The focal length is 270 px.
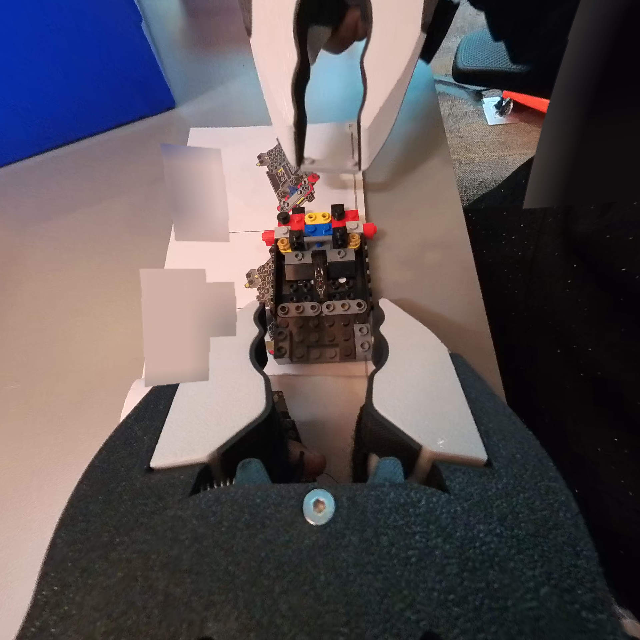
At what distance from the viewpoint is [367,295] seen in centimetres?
14.2

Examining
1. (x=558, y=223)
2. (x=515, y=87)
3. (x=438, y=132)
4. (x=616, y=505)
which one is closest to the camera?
(x=616, y=505)

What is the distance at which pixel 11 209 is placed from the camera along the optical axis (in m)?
0.194

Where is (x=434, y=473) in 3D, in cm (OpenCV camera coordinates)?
(2.6, 3.5, 6.1)

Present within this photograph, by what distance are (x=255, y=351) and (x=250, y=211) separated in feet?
0.403

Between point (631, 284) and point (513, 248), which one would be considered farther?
point (513, 248)

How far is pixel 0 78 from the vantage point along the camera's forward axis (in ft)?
0.547

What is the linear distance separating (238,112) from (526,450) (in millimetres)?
272

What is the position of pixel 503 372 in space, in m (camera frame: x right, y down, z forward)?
(0.103, 0.029, 0.150)

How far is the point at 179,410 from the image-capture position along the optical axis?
73mm

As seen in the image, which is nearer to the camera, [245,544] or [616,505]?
[245,544]

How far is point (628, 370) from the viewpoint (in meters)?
0.134

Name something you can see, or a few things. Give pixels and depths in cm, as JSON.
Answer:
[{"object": "car", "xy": [320, 294], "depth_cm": 14.3}, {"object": "plate", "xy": [329, 166], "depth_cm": 18.9}, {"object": "table", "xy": [69, 277], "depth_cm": 17.3}, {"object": "booklet", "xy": [214, 256], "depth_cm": 17.2}]

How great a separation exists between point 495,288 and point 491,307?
0.046ft

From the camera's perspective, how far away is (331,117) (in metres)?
0.207

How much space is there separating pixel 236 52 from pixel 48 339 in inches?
10.88

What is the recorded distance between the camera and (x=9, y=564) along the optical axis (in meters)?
0.124

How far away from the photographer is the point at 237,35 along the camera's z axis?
0.247 metres
